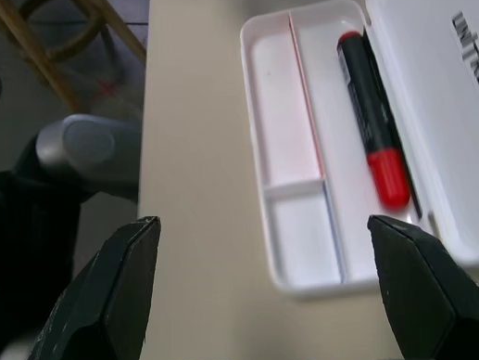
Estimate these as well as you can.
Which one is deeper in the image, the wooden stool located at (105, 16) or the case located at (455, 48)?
the wooden stool
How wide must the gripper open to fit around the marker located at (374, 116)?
19 mm
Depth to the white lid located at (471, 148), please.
174 mm
